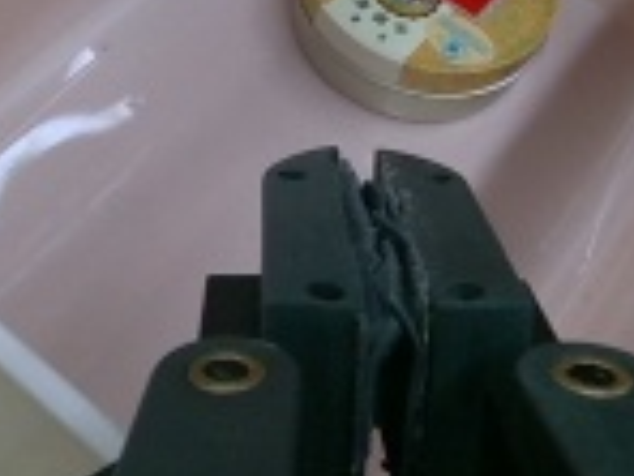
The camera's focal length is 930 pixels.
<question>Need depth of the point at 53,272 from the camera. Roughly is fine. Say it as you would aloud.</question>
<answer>Twenty-one centimetres.</answer>
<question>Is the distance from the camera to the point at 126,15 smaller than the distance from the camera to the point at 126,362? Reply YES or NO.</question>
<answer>NO.</answer>
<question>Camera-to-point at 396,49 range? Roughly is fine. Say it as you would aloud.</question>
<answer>Twenty-three centimetres.</answer>
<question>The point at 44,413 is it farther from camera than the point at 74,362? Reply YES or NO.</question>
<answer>NO.</answer>
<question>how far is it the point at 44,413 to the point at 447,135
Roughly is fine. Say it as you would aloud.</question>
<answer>Nineteen centimetres.</answer>
